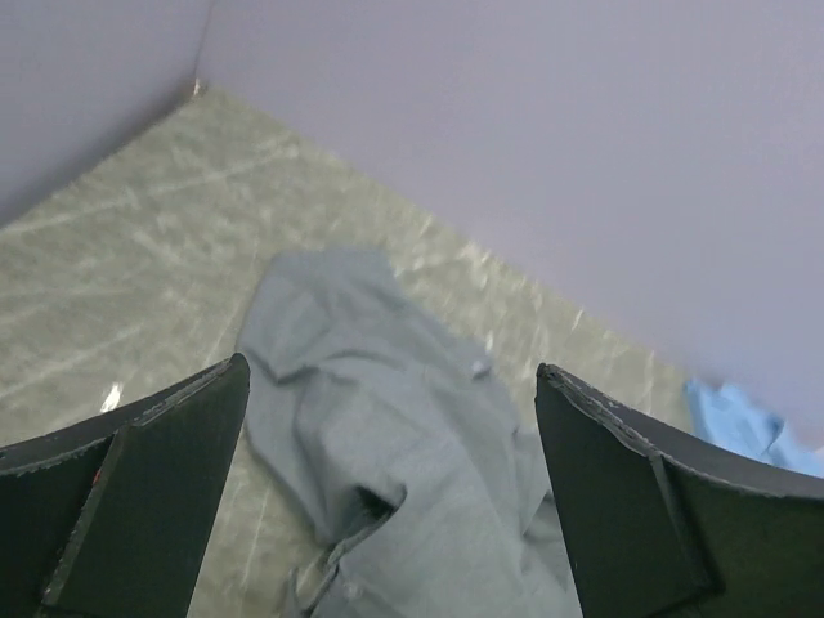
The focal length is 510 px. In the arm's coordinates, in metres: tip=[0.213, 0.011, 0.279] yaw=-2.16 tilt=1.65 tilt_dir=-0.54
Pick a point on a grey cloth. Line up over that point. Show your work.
Grey cloth: at (381, 417)
Where the gripper would land: (183, 595)
Gap right in the image ≈ 0.083 m
Gap up in the image ≈ 0.107 m
Image right, in the arm's axes = (cos(yaw), sin(yaw)) = (cos(-2.16), sin(-2.16)) = (-0.556, -0.831)
Image up, in the arm's axes = (-sin(yaw), cos(yaw)) = (0.831, -0.556)
Move = gap right × image right + gap up × image up = 0.083 × (-0.556, -0.831) + 0.107 × (0.831, -0.556) = (0.043, -0.128) m
Target = tip + move = (0.213, 0.011) + (0.043, -0.128) = (0.256, -0.117) m
Length of the move = √(0.043² + (-0.128)²) = 0.135 m
Lined up already (within 0.02 m)? 0.135 ≥ 0.02, so no
